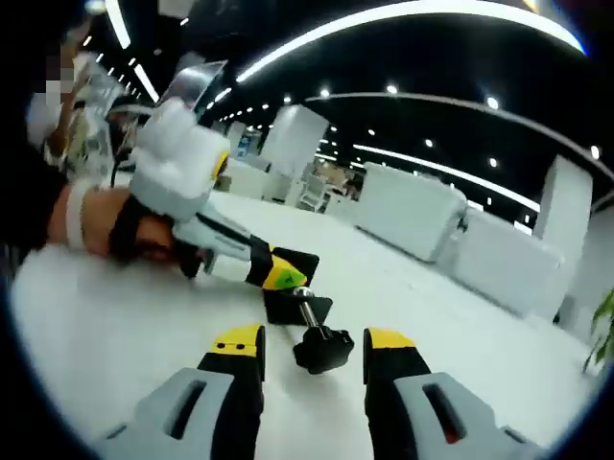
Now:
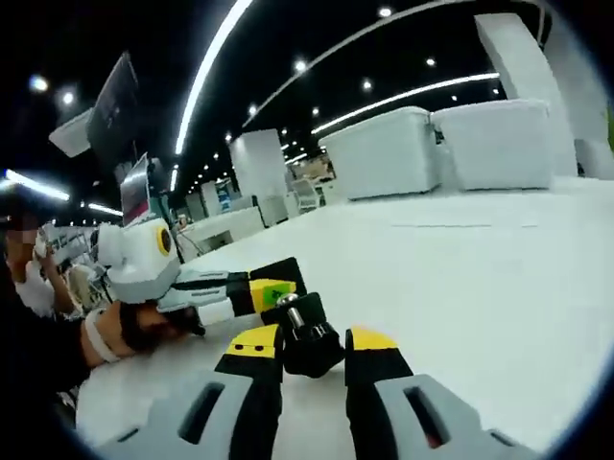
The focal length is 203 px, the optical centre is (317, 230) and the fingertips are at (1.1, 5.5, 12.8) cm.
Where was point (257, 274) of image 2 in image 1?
[282, 253]
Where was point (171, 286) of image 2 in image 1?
[196, 214]
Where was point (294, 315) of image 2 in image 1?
[307, 311]
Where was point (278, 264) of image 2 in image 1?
[303, 255]
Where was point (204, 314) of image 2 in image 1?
[220, 266]
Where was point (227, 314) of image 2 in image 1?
[239, 277]
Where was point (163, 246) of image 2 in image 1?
[217, 172]
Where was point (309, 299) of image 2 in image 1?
[322, 301]
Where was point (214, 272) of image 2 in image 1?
[237, 224]
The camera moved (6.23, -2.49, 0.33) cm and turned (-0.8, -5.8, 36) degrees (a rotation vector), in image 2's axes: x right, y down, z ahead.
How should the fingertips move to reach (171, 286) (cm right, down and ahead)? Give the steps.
Same point in image 1: (196, 214)
Lens distortion: too large to triangulate
Depth by eye ≈ 15.0 cm
Right of the camera ≈ -13.8 cm
Down from the camera ≈ 5.2 cm
Offset = (right, down, depth) − fingertips = (-13.8, 5.2, 15.0) − (1.1, 5.5, 12.8) = (-14.9, -0.3, 2.2) cm
Between the fingers? no
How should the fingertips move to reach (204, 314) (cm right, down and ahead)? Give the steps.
Same point in image 1: (220, 266)
Lens distortion: too large to triangulate
Depth by eye ≈ 13.7 cm
Right of the camera ≈ -9.2 cm
Down from the camera ≈ 6.9 cm
Offset = (right, down, depth) − fingertips = (-9.2, 6.9, 13.7) − (1.1, 5.5, 12.8) = (-10.3, 1.4, 0.9) cm
Between the fingers? no
